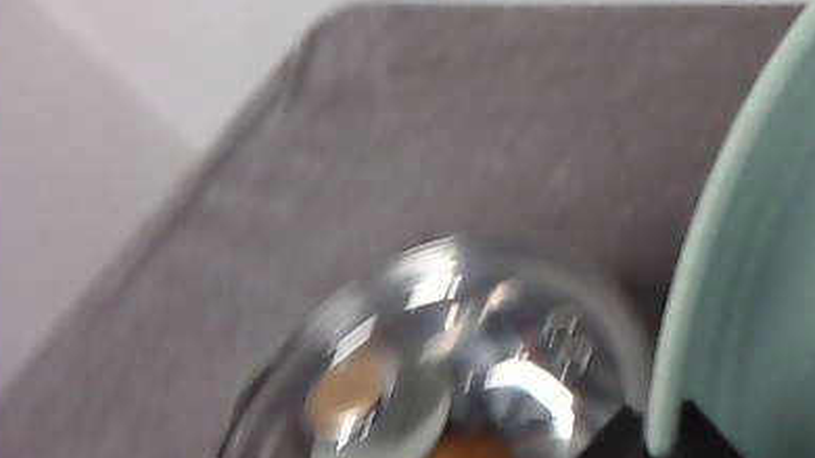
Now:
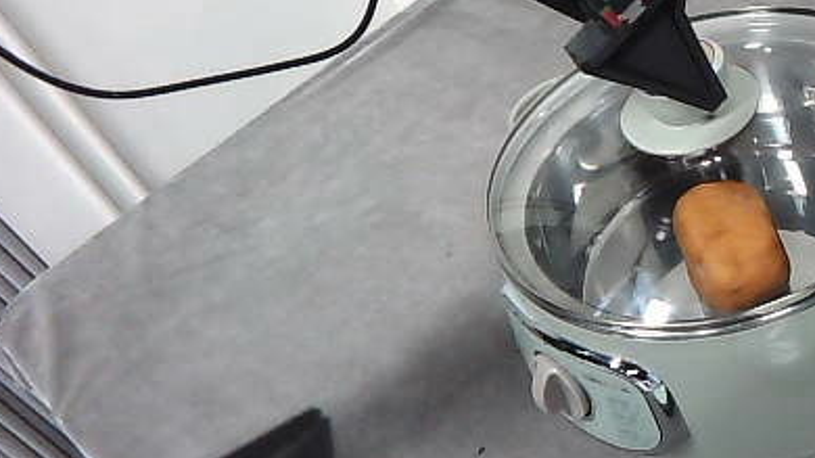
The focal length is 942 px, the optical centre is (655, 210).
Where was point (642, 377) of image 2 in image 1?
out of view
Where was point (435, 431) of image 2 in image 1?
out of view
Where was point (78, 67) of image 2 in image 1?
out of view
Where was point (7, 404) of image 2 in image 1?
out of view
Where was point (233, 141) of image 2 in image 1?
out of view
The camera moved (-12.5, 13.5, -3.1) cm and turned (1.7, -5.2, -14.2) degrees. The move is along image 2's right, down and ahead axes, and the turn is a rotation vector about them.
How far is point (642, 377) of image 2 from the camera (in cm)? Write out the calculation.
Match in image 1: out of view, so can't triangulate
Depth by eye: about 43.0 cm
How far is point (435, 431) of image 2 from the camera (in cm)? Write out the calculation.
Match in image 1: out of view, so can't triangulate
Depth by eye: about 57.7 cm
